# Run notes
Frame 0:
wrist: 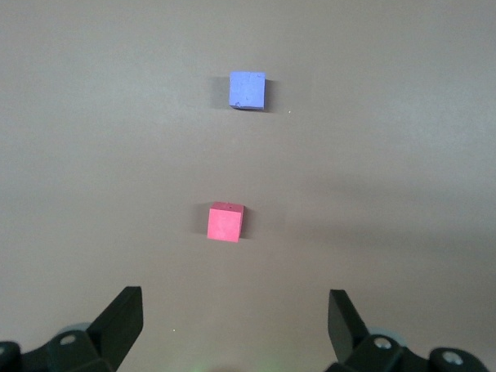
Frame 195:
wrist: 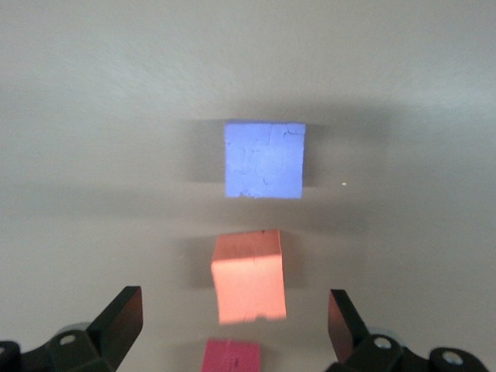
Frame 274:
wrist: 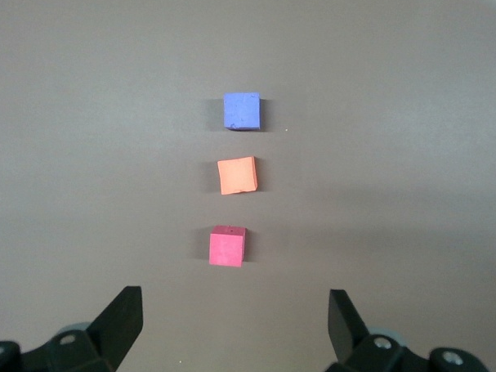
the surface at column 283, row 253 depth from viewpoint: 63.0 centimetres.
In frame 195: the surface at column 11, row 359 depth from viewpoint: 9.9 centimetres.
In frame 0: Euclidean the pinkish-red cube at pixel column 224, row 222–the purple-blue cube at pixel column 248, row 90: 24.4 centimetres.
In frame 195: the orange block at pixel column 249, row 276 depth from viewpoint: 27.4 centimetres.
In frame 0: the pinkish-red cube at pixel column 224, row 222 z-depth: 59.8 centimetres.
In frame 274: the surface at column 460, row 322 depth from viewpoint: 62.5 centimetres.
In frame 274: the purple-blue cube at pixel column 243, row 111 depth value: 54.7 centimetres.
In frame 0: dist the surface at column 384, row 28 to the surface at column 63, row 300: 86.7 centimetres.
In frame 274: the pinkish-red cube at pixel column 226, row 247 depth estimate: 57.9 centimetres.
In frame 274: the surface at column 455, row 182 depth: 59.5 centimetres.
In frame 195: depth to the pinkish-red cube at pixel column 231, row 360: 33.4 centimetres.
